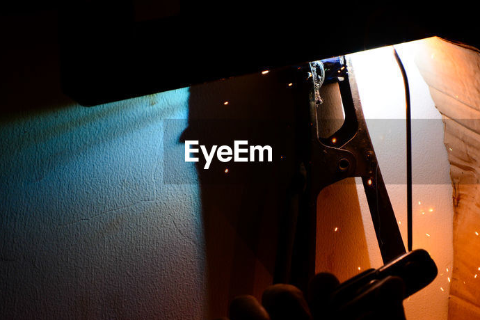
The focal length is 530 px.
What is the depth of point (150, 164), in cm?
61.8
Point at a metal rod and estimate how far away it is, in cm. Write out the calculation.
Position in the image: (408, 140)
Endpoints: (395, 48), (411, 250)
Size in the image = sqrt((411 - 395)**2 + (250 - 48)**2) = 203 px
Actual size ~ 21.0 cm
Depth = focal length * actual size / size in the image = 530 * 21.0 / 203 = 54.8 cm
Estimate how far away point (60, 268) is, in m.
0.552
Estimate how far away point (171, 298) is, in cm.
59.4
